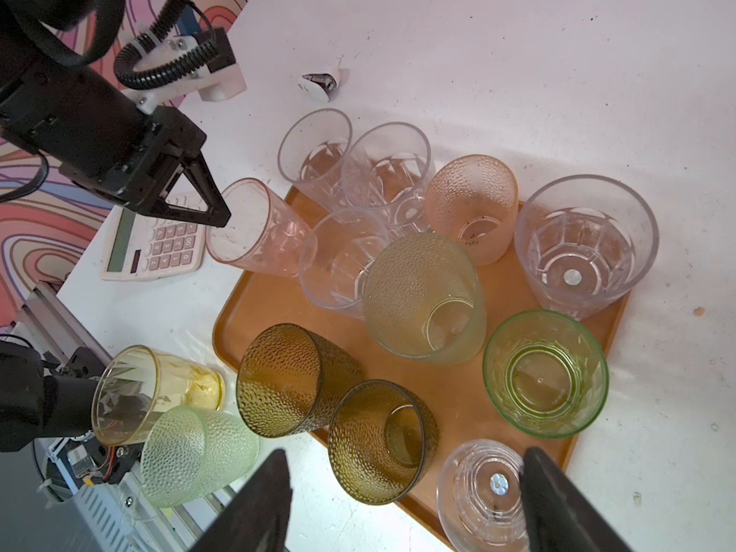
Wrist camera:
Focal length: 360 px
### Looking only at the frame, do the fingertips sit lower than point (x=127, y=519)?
no

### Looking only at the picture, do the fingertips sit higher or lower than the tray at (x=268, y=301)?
lower

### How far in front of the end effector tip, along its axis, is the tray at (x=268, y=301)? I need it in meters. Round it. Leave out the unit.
0.30

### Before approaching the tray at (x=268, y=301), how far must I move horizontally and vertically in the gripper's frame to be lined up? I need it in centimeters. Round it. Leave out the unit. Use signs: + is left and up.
15, -14

